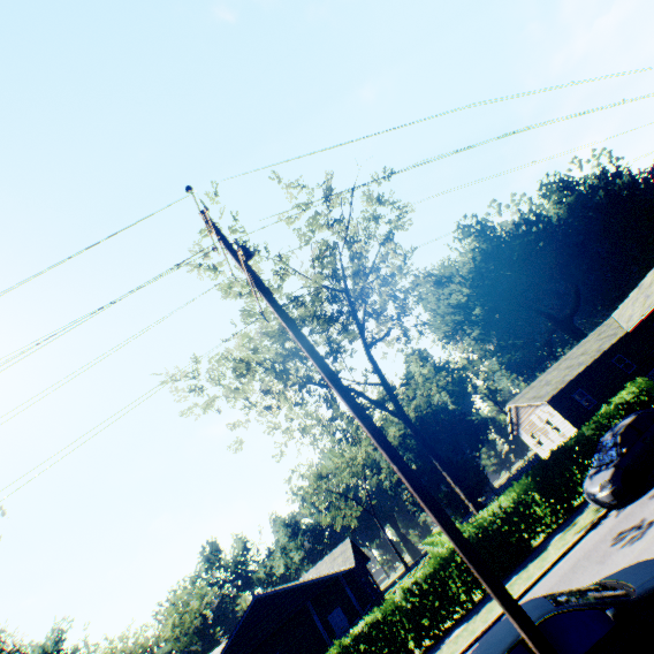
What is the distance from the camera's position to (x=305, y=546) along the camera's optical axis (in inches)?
3116

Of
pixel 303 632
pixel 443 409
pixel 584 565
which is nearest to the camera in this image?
pixel 584 565

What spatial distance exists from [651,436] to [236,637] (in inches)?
996

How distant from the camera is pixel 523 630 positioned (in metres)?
4.52

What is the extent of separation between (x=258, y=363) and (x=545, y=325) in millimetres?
62177

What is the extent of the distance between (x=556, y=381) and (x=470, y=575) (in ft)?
74.0

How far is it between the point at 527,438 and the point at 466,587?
27379 mm

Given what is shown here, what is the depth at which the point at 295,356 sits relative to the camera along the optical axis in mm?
20575

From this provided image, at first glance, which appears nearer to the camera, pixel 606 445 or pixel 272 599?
pixel 606 445

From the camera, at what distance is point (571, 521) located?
15.0m

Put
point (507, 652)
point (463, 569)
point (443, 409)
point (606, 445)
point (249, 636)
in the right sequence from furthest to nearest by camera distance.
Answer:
point (443, 409) → point (249, 636) → point (463, 569) → point (606, 445) → point (507, 652)

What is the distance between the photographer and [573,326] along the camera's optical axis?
62.2 m

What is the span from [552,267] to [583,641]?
60.0m

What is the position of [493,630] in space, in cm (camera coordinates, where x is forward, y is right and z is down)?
(582, 260, 476)

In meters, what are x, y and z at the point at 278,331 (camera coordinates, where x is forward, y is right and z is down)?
(22.51, -3.01, 0.25)

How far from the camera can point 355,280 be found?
76.6 ft

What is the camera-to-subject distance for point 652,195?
6605cm

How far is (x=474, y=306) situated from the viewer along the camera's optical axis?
5923 centimetres

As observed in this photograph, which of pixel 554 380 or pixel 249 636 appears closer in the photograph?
pixel 249 636

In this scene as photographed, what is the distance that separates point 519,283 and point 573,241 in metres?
11.1

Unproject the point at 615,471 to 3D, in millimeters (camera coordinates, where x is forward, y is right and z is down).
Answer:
(12470, 9780, 4909)

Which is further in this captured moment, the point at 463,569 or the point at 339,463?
the point at 339,463

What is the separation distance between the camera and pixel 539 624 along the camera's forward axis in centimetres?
505
